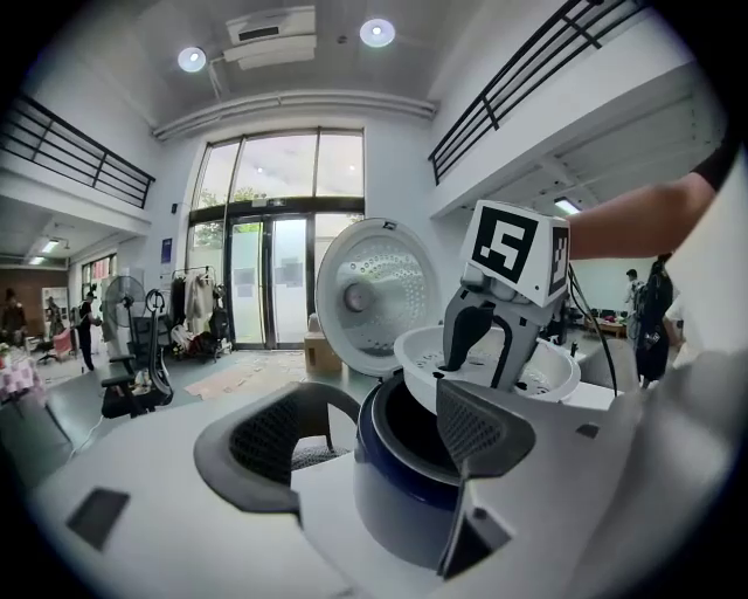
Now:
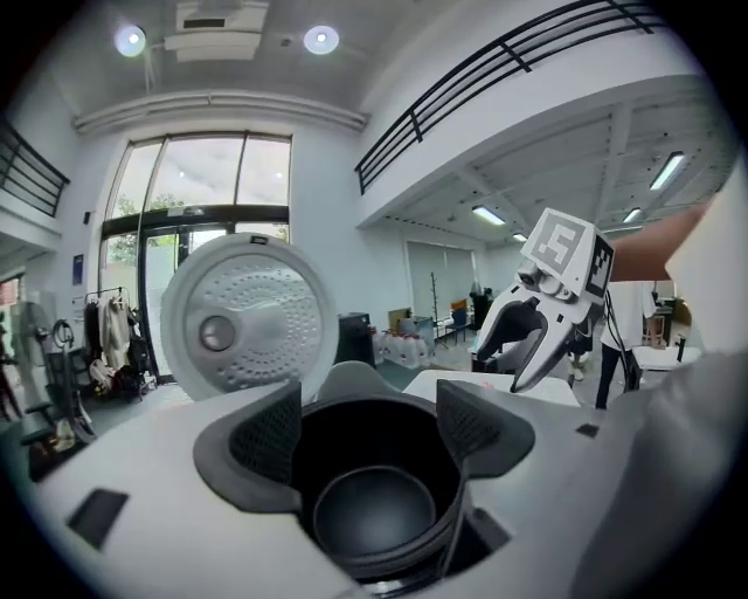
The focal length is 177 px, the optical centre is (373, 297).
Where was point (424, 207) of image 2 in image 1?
[503, 198]
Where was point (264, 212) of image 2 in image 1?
[341, 203]
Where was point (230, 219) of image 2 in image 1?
[310, 210]
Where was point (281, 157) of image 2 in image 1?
[353, 150]
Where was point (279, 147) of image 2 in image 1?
[351, 141]
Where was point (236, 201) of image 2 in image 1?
[315, 193]
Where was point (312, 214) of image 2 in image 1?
[388, 204]
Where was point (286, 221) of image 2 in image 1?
[362, 212]
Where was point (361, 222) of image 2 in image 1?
[436, 213]
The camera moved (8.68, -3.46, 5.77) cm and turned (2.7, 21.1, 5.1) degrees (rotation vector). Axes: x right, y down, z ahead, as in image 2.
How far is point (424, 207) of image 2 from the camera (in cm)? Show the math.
Same point in image 1: (503, 198)
Lens distortion: too large to triangulate
Estimated depth ~ 358.5 cm
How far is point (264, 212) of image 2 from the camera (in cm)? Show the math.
Same point in image 1: (341, 203)
Lens distortion: too large to triangulate
Estimated depth ~ 304.2 cm
